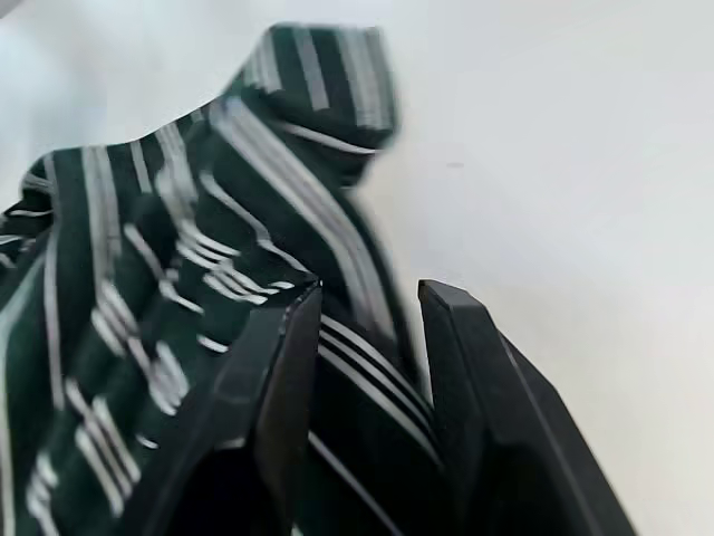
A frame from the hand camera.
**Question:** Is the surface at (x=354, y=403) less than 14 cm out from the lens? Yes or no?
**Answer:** yes

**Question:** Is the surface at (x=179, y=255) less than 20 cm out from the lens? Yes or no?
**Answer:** yes

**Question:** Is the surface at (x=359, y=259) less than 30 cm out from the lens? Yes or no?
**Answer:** yes

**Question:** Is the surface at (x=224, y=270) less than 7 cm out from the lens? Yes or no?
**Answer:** no

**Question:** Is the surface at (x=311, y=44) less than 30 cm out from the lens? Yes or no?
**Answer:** yes

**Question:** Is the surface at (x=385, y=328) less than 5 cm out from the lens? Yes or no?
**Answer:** no

